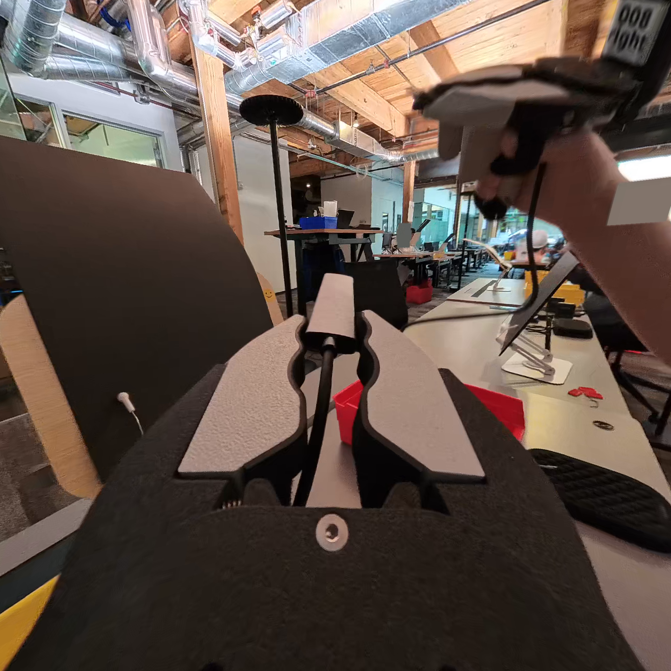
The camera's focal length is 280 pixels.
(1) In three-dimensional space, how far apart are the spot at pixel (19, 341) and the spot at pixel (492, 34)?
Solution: 535.7 centimetres
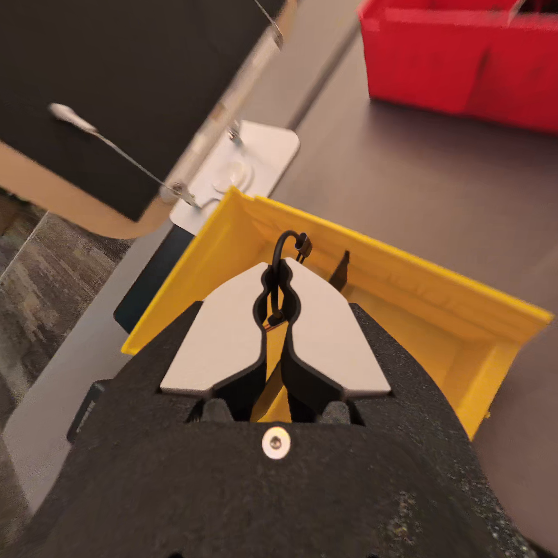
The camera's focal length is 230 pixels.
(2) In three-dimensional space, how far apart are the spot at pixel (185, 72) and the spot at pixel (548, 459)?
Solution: 46.1 centimetres
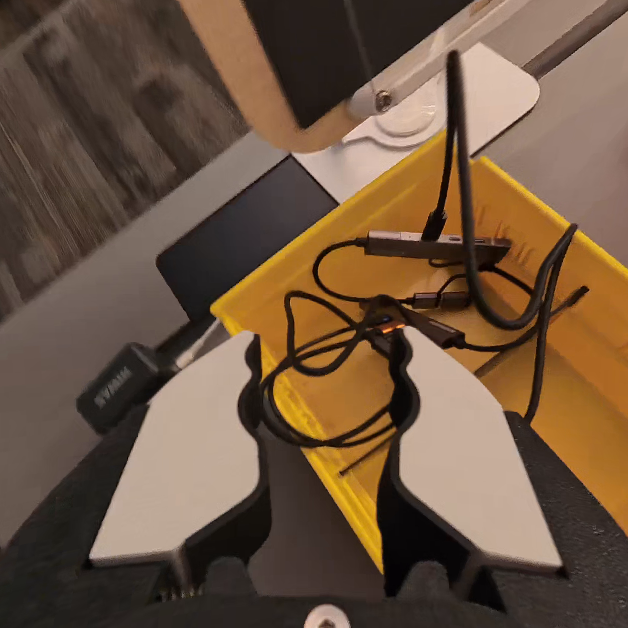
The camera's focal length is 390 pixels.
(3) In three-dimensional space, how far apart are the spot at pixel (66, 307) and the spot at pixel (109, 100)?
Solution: 170.5 centimetres
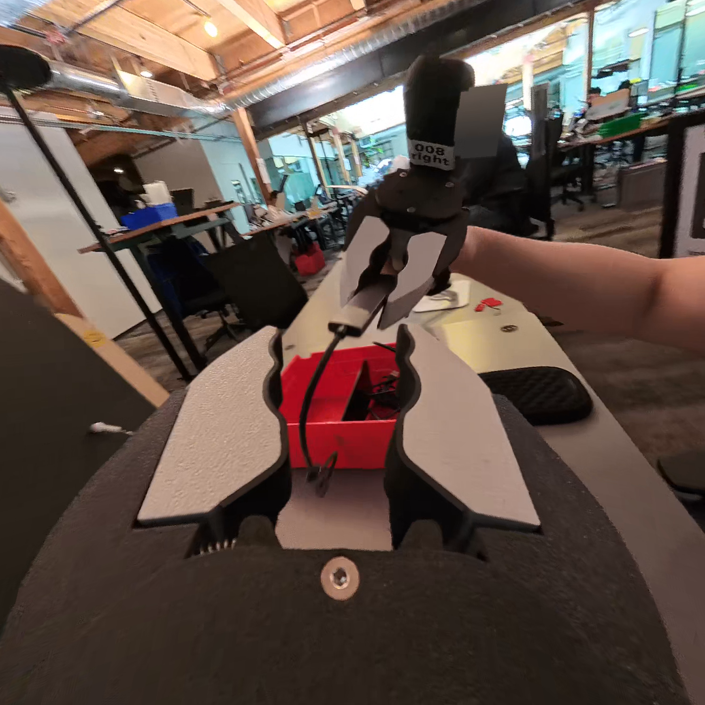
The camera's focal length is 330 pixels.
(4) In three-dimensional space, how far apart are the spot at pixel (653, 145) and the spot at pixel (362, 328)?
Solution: 671.6 centimetres
